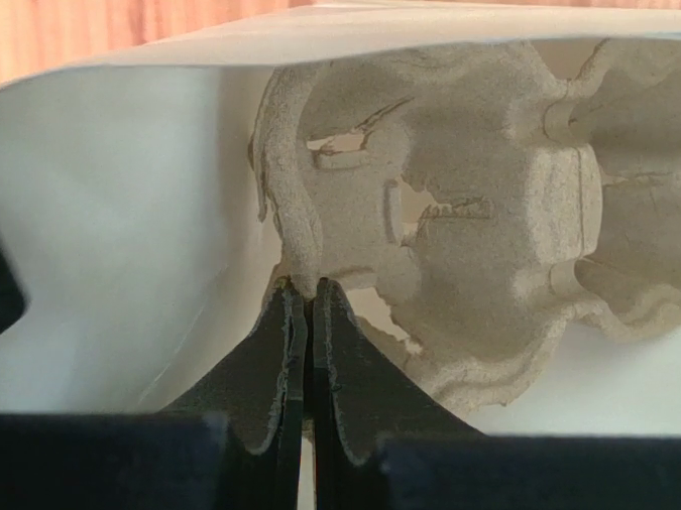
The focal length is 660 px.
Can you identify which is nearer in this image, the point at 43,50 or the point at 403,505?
the point at 403,505

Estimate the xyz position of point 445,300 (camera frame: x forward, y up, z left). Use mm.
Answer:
(173, -12, -27)

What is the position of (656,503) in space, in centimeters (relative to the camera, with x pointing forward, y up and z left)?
(3.2, -1.2, -1.5)

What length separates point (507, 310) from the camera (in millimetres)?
173

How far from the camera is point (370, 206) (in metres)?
0.161

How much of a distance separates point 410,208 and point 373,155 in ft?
0.061

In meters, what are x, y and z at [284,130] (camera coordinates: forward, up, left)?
(0.134, 0.026, 0.012)

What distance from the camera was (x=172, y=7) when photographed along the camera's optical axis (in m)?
0.363

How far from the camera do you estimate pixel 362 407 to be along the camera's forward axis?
0.081m

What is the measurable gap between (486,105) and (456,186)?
2.1 cm

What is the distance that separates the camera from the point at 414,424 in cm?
7.9

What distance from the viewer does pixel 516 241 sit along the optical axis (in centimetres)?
16.9

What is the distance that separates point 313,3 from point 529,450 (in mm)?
340

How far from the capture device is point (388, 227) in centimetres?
16.4

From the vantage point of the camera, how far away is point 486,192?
166mm

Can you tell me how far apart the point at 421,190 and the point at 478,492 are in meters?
0.137

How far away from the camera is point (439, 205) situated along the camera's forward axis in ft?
0.550
